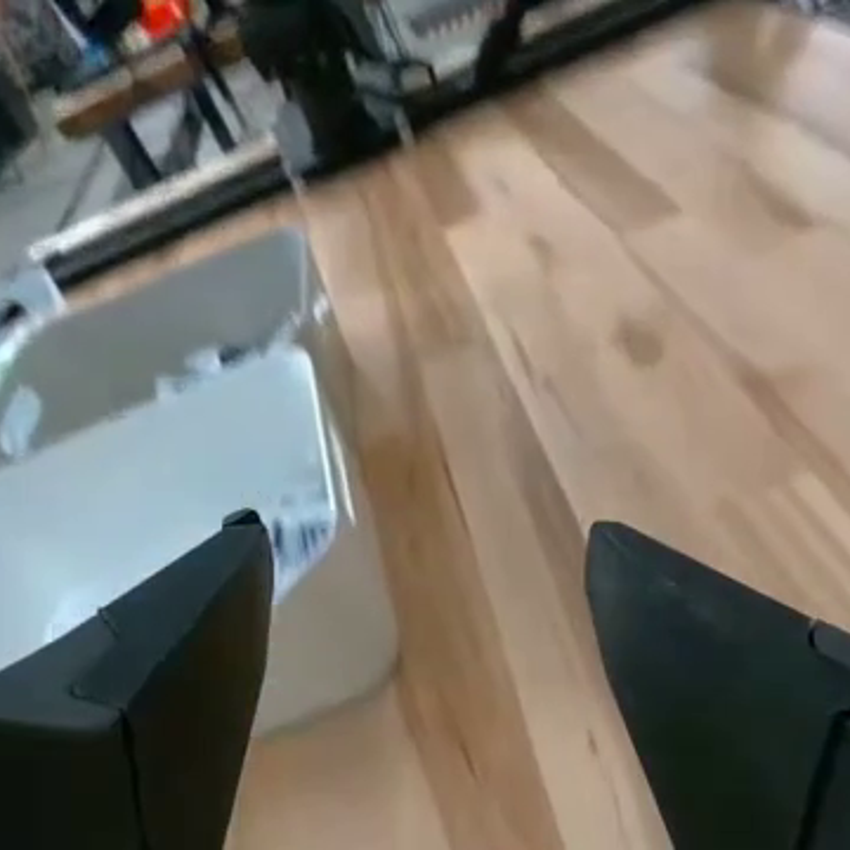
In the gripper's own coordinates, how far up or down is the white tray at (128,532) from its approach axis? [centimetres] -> down: 12.5 cm
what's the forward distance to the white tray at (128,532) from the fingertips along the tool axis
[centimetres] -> approximately 25.1 cm
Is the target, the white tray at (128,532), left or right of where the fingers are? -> left
